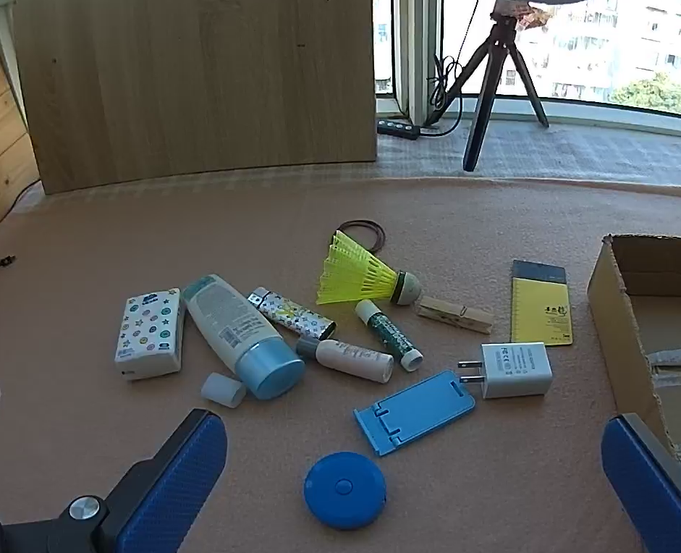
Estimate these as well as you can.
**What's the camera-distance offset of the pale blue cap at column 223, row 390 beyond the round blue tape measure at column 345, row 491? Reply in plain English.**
Something like 0.066 m.

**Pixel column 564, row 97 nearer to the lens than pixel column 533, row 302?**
No

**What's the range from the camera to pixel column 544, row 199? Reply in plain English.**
About 0.452 m.

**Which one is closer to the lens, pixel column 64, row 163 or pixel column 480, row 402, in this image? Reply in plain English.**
Pixel column 480, row 402 is closer to the camera.

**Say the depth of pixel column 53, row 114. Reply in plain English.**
0.549 m.

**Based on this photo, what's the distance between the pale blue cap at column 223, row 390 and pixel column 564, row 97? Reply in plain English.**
Roughly 0.650 m in a straight line.

